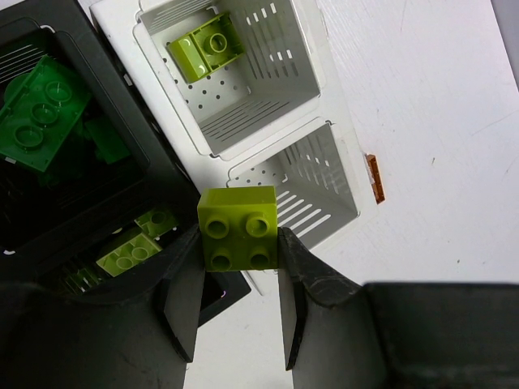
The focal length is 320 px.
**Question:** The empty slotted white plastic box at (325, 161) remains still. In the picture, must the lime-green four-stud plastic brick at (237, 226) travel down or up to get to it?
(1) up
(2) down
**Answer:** 1

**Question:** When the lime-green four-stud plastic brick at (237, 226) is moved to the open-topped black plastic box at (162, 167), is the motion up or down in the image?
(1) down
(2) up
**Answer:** 2

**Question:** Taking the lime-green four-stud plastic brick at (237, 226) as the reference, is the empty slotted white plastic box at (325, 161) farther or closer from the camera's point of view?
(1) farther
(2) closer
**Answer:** 1

